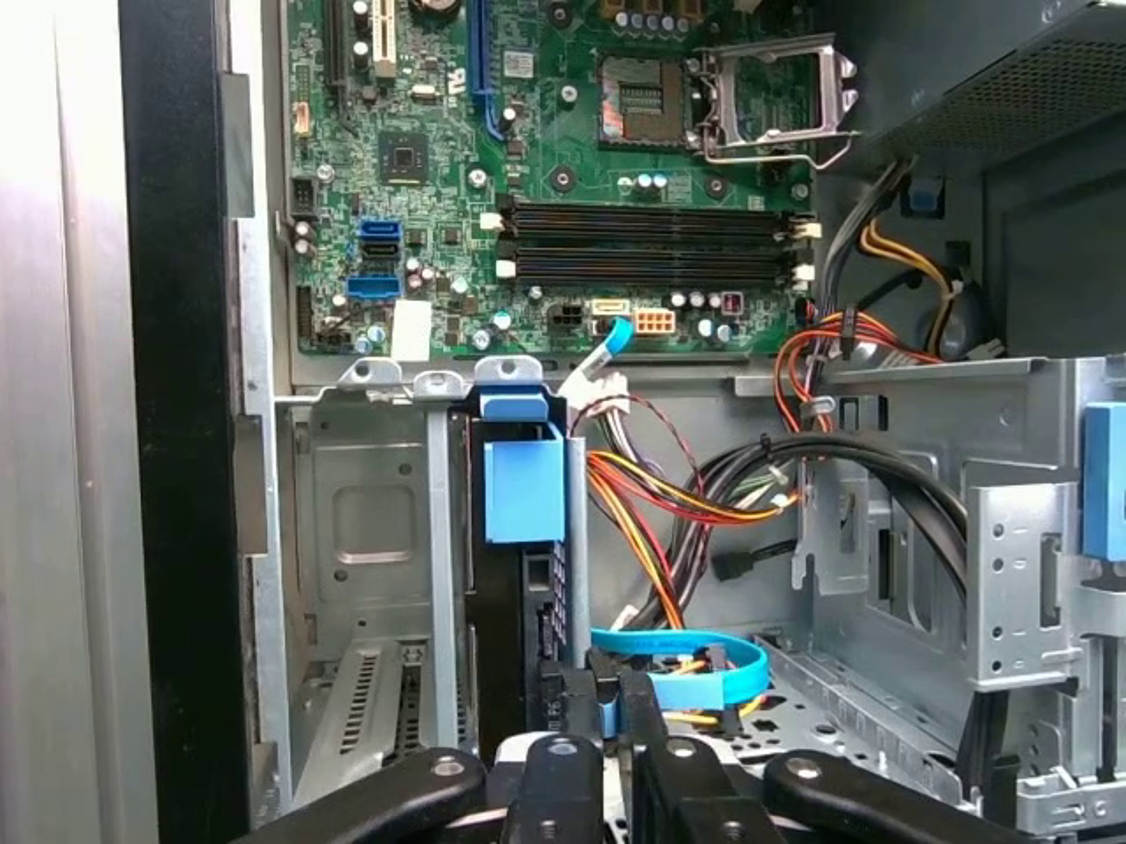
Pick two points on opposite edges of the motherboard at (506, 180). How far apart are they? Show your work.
True size ≈ 24.2 cm
Edge pixels: (291, 180), (810, 180)
Size in the image = 810 - 291 = 519 px
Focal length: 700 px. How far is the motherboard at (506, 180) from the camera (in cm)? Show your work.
Distance = focal length · true size / size in the image = 700 · 24.2 / 519 = 32.6 cm
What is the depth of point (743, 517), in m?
0.283
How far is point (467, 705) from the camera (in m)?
0.185
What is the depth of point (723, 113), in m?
0.326
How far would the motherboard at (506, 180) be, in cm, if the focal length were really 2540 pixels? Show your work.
Distance = focal length · true size / size in the image = 2540 · 24.2 / 519 = 118.4 cm
